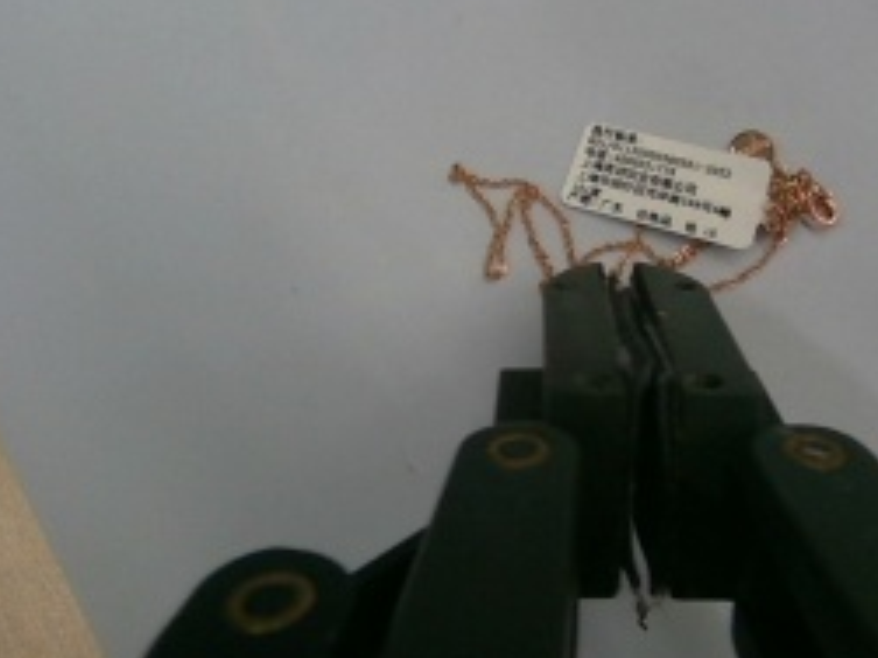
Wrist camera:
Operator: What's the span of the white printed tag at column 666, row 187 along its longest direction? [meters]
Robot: 0.031 m
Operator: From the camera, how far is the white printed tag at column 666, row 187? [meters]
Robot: 0.120 m
